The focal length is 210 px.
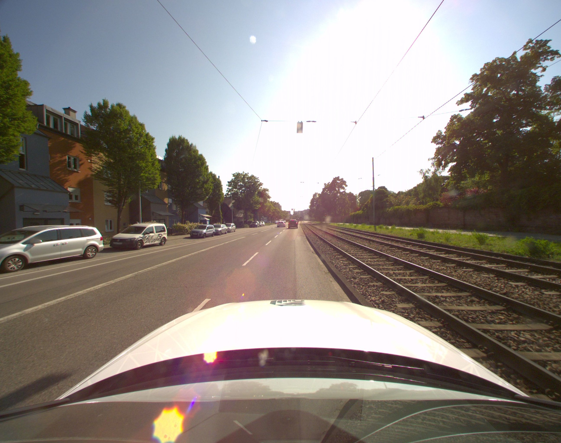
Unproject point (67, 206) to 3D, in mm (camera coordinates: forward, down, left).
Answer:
(15221, -966, 15721)

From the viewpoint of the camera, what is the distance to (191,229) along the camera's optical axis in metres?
29.5

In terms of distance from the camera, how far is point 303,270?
21.4 ft

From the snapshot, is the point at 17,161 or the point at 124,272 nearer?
the point at 124,272

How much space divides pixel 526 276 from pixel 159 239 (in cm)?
1954

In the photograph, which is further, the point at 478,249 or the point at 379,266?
the point at 478,249

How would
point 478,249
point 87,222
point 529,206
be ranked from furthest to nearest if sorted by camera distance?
point 87,222 → point 529,206 → point 478,249

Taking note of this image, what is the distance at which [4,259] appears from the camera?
25.8ft

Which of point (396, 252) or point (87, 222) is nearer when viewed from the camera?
point (396, 252)

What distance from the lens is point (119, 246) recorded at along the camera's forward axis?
544 inches

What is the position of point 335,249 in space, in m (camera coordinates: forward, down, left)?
(10.63, 1.48, -2.59)

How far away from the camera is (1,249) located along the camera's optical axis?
25.8ft

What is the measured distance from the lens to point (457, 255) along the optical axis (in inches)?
323

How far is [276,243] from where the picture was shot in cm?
1430

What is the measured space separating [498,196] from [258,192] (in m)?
58.2

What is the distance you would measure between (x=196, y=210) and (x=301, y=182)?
1996 centimetres

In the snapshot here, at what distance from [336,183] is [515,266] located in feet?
232

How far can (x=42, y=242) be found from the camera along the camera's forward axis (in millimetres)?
8855

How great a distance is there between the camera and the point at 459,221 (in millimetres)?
19125

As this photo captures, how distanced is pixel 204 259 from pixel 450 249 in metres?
10.5

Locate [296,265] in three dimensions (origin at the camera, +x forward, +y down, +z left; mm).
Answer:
(7242, 1530, -410)

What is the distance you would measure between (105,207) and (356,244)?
23889 millimetres

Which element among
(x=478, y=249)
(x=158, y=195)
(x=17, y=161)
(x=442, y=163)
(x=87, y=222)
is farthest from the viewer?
(x=158, y=195)
